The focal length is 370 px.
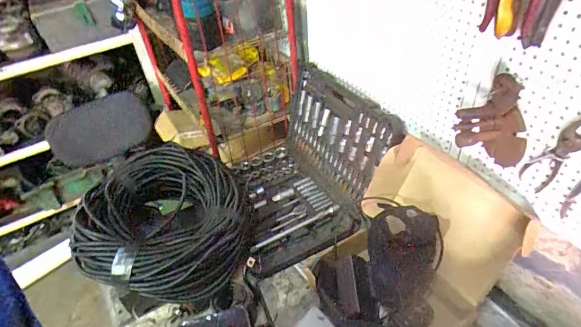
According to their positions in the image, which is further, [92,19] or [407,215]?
[92,19]

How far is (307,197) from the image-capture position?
0.987 metres

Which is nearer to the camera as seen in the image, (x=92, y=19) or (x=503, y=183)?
(x=503, y=183)

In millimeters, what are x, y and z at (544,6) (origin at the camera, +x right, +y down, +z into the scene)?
(307, -190, 449)

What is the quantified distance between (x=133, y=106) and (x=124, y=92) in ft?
0.223

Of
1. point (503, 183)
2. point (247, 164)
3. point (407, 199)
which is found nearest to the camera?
point (503, 183)

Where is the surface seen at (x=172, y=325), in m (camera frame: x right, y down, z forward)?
(-0.249, 0.341, 0.781)

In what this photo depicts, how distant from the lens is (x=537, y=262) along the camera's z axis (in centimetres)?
68.2

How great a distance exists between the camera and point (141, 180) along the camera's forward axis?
0.952 metres

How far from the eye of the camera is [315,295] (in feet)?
2.630

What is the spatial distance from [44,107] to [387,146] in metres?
1.510

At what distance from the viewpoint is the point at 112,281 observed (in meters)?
0.713

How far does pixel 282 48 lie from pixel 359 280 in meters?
0.727

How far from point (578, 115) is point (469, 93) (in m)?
0.177

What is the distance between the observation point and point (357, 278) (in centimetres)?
78.9

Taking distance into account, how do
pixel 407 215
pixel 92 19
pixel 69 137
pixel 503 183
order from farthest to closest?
pixel 69 137
pixel 92 19
pixel 407 215
pixel 503 183

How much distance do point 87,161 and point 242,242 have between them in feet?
3.701

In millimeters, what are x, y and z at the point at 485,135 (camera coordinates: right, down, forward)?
(303, -44, 576)

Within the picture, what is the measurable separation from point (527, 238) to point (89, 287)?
5.383ft

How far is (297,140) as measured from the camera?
3.735 feet

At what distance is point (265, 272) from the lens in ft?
2.803

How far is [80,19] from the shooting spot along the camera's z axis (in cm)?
143.5

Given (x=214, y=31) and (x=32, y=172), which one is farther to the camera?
(x=32, y=172)
